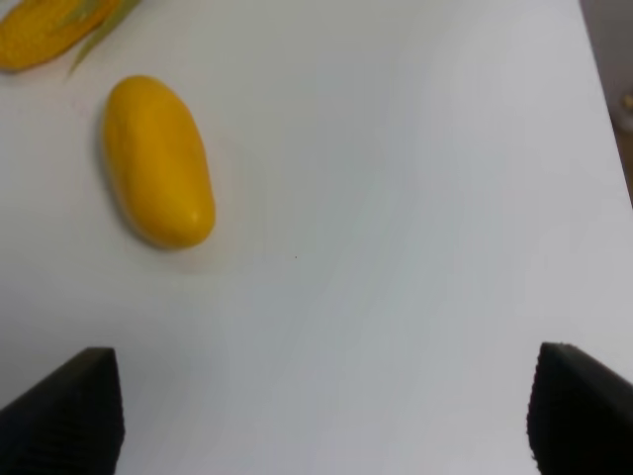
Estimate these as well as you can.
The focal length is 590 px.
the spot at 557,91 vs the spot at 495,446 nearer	spot at 495,446
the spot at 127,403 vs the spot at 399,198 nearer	spot at 127,403
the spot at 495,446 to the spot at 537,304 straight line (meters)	0.088
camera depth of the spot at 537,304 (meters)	0.358
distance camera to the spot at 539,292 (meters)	0.361
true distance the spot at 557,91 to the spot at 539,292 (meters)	0.148
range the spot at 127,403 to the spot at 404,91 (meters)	0.261
